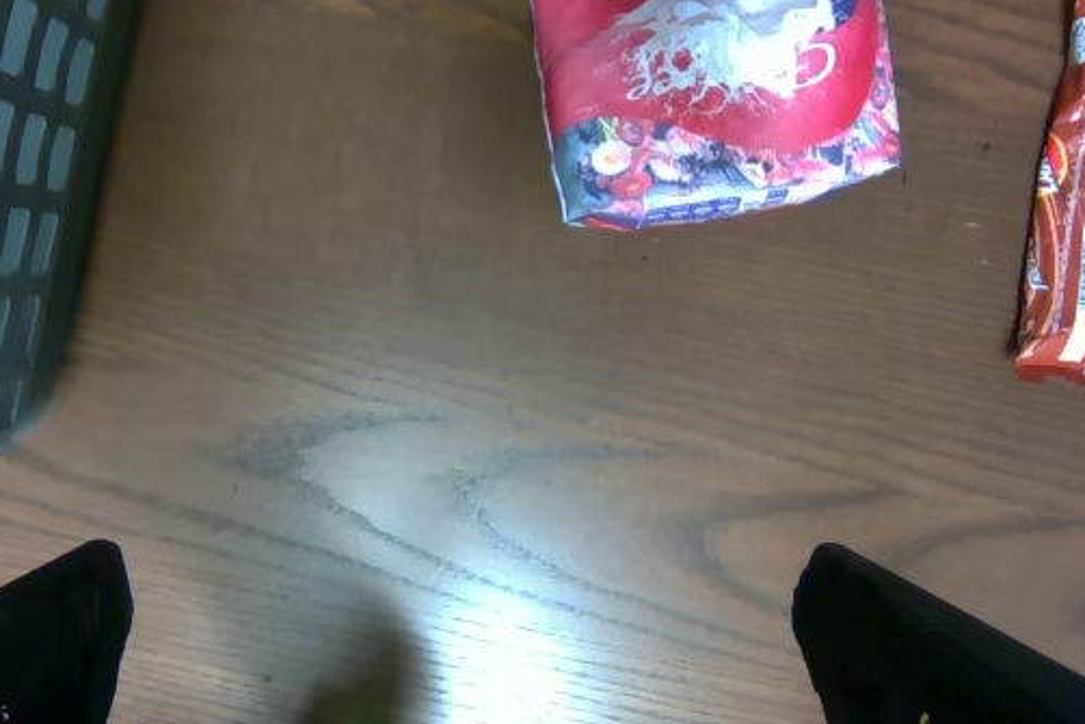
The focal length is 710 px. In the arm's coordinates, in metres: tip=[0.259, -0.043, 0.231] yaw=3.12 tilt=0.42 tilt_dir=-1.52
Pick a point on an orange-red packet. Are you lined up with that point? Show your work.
Orange-red packet: pixel (1083, 277)
Where the gripper would land: (470, 388)
Offset right in the image ≈ 0.268 m
Offset up in the image ≈ 0.056 m
Image right, in the arm's axes = (cos(yaw), sin(yaw)) = (cos(3.12), sin(3.12)) = (-1.000, 0.022)
Image up, in the arm's axes = (-sin(yaw), cos(yaw)) = (-0.022, -1.000)
Move = offset right · image right + offset up · image up = 0.268 · (-1.000, 0.022) + 0.056 · (-0.022, -1.000) = (-0.269, -0.050) m
Goal = tip + move = (0.259, -0.043) + (-0.269, -0.050) = (-0.010, -0.093) m
Distance to move = √((-0.269)² + (-0.050)²) = 0.274 m
Lined up (within 0.02 m)? 0.274 ≥ 0.02, so no
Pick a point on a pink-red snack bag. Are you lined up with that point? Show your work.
Pink-red snack bag: pixel (718, 63)
Where the gripper would land: (470, 388)
Offset right in the image ≈ 0.092 m
Offset up in the image ≈ 0.132 m
Image right, in the arm's axes = (cos(yaw), sin(yaw)) = (cos(3.12), sin(3.12)) = (-1.000, 0.022)
Image up, in the arm's axes = (-sin(yaw), cos(yaw)) = (-0.022, -1.000)
Move = offset right · image right + offset up · image up = 0.092 · (-1.000, 0.022) + 0.132 · (-0.022, -1.000) = (-0.095, -0.130) m
Goal = tip + move = (0.259, -0.043) + (-0.095, -0.130) = (0.164, -0.173) m
Distance to move = √((-0.095)² + (-0.130)²) = 0.161 m
Lined up (within 0.02 m)? 0.161 ≥ 0.02, so no
